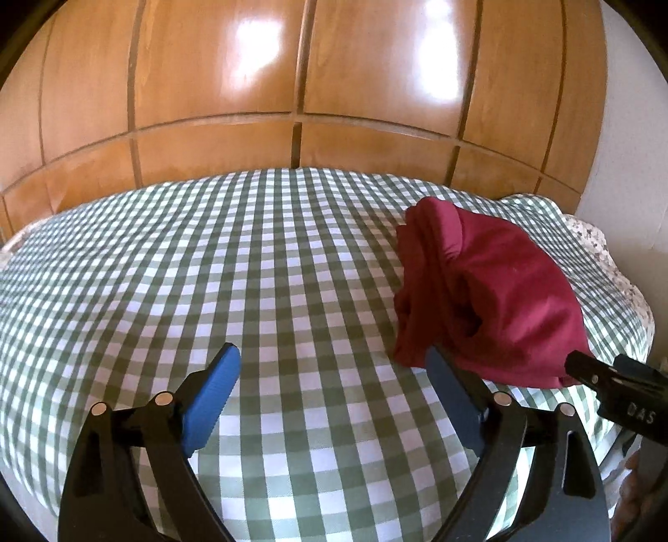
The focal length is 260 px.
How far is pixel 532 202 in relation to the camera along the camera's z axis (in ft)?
1.884

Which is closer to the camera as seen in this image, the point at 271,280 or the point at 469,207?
the point at 271,280

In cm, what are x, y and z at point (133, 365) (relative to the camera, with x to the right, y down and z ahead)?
(-17.0, 7.4, 15.7)

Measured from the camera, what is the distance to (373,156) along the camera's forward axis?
0.545 metres

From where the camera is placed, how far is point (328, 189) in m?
0.436

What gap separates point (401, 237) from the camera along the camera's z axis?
322mm

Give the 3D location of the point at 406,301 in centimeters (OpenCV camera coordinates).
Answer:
(6.7, 2.2, 23.2)

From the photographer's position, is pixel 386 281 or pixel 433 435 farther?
pixel 386 281

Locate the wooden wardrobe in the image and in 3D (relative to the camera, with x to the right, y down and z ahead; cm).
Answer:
[292,84], at (-8.6, -40.0, 40.9)

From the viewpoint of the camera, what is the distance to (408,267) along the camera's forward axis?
0.264m

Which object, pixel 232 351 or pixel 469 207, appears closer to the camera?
pixel 232 351

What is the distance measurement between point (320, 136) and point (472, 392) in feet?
1.825

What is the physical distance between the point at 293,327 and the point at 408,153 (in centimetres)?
52.5

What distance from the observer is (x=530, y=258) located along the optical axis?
0.215 m

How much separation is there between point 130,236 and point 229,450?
346 mm

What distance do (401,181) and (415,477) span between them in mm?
519

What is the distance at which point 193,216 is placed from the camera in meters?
0.353

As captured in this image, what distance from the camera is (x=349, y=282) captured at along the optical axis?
0.880 ft
